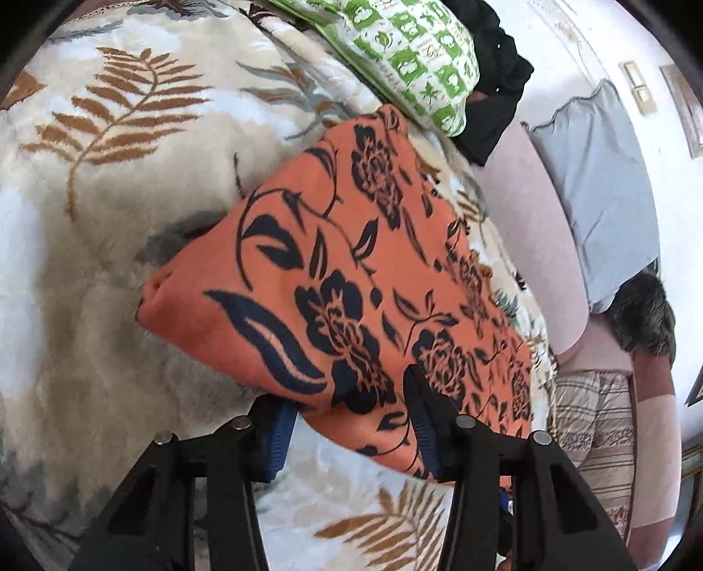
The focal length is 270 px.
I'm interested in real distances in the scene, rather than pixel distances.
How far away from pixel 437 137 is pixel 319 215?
39.1 centimetres

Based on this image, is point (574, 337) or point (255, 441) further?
point (574, 337)

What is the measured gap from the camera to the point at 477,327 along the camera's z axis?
23.8 cm

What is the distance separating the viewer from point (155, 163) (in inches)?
3.80

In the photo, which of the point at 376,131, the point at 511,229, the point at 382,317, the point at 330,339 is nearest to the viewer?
the point at 330,339

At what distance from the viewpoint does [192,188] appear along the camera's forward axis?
0.110 metres

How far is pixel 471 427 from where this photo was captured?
7.2cm

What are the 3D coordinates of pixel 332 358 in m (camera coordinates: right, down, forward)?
(-0.007, 0.022, 0.102)

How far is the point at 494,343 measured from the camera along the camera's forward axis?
267 millimetres

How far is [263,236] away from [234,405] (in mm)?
71

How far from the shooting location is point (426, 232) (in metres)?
0.217

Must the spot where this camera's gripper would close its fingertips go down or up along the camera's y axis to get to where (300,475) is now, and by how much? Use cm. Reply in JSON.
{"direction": "down", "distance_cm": 5.2}

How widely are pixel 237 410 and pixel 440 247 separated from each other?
206 mm

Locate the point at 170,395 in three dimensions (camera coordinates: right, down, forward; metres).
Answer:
(-0.070, 0.037, 0.083)

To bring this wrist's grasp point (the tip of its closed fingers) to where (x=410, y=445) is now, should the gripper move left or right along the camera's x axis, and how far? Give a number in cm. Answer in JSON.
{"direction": "right", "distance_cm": 3.1}

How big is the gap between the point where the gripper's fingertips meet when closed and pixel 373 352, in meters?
0.016

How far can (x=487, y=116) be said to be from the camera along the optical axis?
1.158 ft

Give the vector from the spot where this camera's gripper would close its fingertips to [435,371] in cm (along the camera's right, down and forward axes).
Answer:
(6.0, 1.4, 4.7)

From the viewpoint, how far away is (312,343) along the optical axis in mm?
95

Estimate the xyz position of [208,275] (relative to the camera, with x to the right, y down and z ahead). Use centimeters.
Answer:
(-4.3, -0.8, 7.3)

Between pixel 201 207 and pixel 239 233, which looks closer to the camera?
pixel 239 233

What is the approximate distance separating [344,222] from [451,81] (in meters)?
0.293

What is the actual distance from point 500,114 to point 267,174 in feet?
1.553

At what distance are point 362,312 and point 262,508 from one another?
11.1 centimetres

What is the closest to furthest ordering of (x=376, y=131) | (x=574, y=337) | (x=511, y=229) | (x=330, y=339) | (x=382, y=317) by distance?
(x=330, y=339) < (x=382, y=317) < (x=376, y=131) < (x=511, y=229) < (x=574, y=337)

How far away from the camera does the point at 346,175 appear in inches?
5.45

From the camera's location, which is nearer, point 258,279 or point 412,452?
point 258,279
